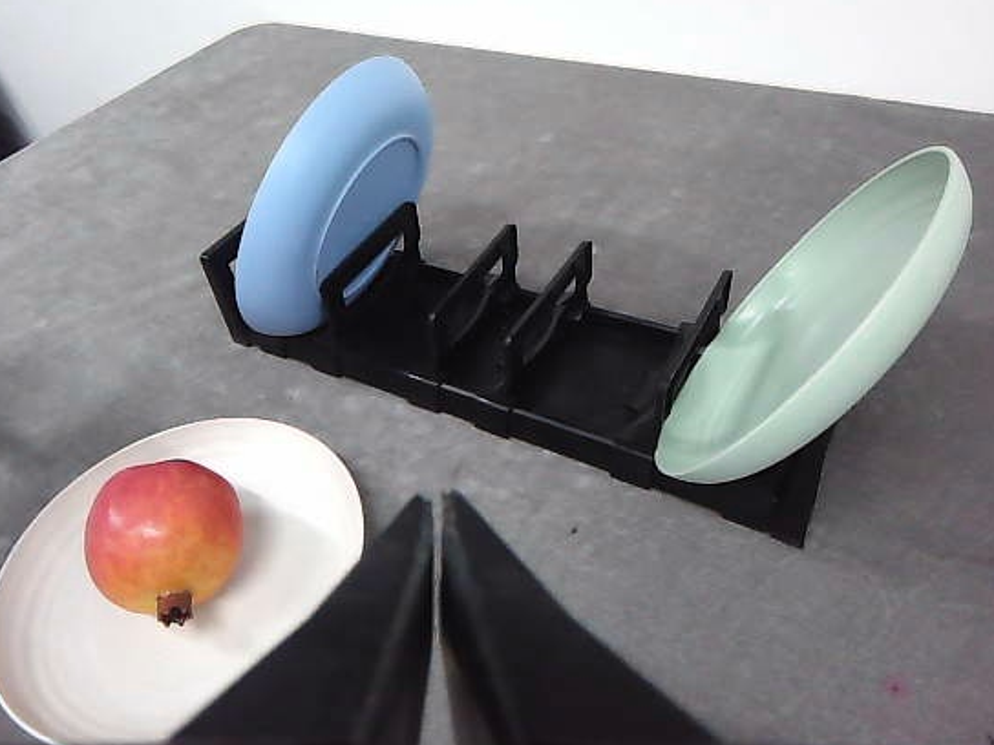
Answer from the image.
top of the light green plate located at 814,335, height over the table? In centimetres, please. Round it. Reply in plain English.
It reaches 18 centimetres.

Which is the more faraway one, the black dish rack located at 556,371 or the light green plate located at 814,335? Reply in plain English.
The farther one is the black dish rack.

